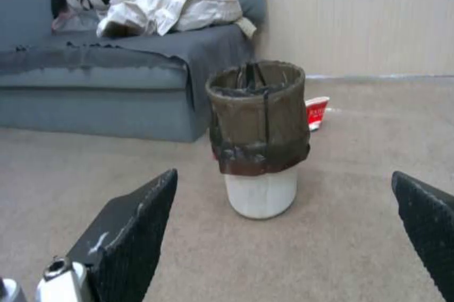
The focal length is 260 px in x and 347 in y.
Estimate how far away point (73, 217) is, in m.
0.730
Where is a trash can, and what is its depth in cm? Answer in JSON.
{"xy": [259, 132], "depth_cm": 55.3}
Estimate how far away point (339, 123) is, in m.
1.040
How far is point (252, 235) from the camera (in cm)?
62.3
